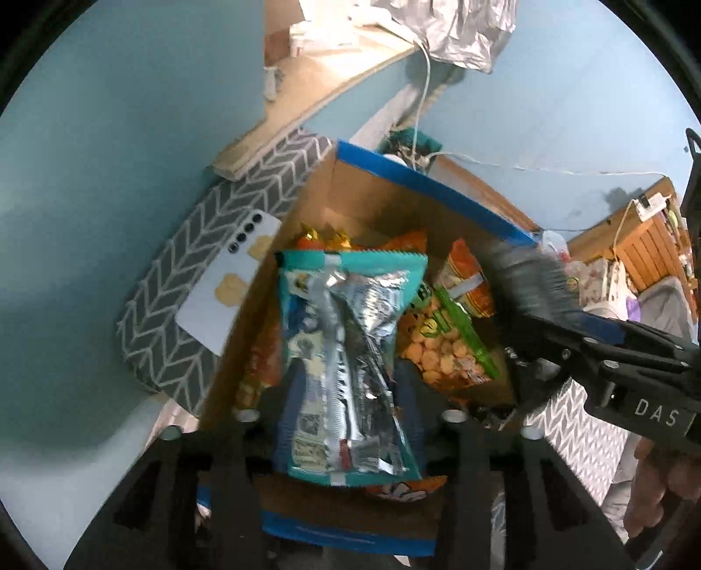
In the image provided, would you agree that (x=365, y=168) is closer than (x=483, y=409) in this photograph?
No

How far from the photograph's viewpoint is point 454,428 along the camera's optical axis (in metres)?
0.071

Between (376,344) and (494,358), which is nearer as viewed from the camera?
(376,344)

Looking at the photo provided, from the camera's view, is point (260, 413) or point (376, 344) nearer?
point (260, 413)

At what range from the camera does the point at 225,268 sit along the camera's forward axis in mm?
265

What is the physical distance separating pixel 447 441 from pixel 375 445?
0.081m

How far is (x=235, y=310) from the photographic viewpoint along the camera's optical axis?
0.255m

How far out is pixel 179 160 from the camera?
213 millimetres

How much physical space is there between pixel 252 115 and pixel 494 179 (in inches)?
53.02

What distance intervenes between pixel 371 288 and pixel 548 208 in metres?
1.514

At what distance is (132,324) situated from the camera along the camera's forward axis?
0.230 meters

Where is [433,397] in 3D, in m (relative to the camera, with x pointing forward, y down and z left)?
(0.089, 0.038, -0.031)

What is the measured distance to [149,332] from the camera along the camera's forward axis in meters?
0.233

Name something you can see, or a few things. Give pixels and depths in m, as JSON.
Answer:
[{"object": "white phone", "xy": [228, 290], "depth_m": 0.260}]

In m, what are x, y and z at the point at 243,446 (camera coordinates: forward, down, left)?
(0.066, 0.045, 0.031)

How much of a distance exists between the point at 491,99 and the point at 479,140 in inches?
9.61

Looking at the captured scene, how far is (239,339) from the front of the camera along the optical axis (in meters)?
0.165

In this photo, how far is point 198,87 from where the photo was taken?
0.548 feet
